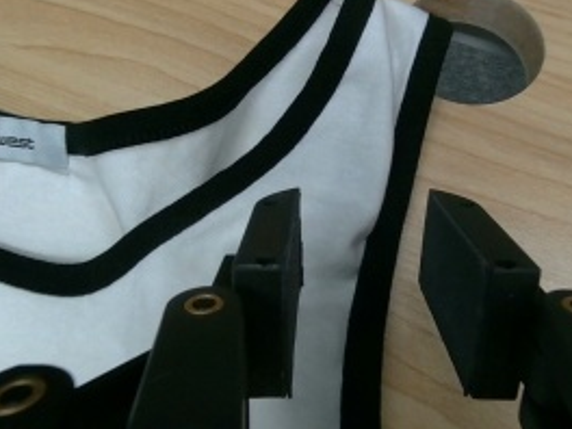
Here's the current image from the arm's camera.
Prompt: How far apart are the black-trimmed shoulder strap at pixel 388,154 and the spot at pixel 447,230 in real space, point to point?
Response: 6 cm

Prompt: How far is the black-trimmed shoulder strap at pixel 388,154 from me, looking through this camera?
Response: 14 cm

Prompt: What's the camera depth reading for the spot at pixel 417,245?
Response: 13 cm

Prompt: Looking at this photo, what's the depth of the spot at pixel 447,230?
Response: 9 cm

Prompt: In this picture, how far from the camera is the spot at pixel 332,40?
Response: 16 cm

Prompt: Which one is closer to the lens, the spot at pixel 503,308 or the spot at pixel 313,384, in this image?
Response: the spot at pixel 503,308

